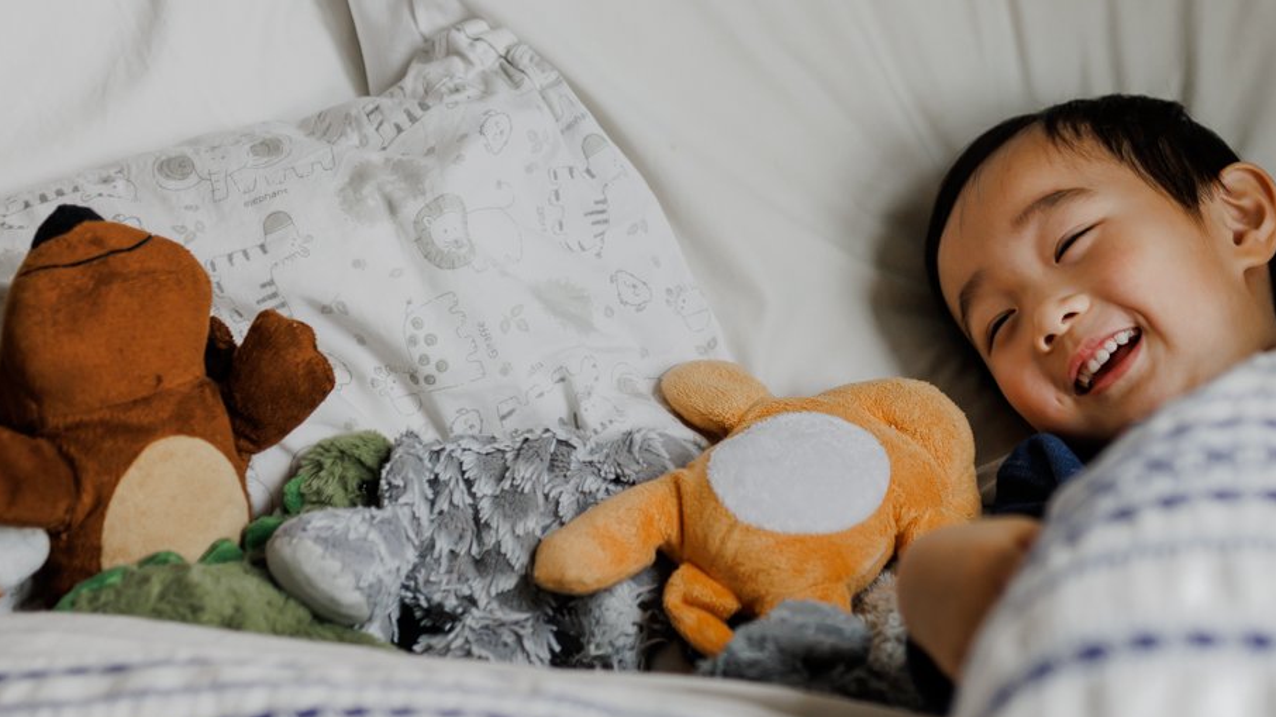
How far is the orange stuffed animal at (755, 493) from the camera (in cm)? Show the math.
Edge pixels: (579, 515), (976, 515)
Real span ≈ 23.5 cm
Span in the image = 976 - 579 = 397 px
Focal length ≈ 1610 px
Distance = focal length * real span / span in the image = 1610 * 23.5 / 397 = 95.3 cm
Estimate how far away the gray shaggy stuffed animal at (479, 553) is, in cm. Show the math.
Edge pixels: (270, 575), (661, 577)
Real span ≈ 23.0 cm
Span in the image = sqrt((661 - 270)^2 + (577 - 575)^2) = 391 px
Distance = focal length * real span / span in the image = 1610 * 23.0 / 391 = 94.7 cm
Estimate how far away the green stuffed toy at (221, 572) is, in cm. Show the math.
Edge pixels: (58, 607), (383, 643)
Real span ≈ 17.2 cm
Span in the image = sqrt((383 - 58)^2 + (643 - 607)^2) = 327 px
Distance = focal length * real span / span in the image = 1610 * 17.2 / 327 = 84.7 cm
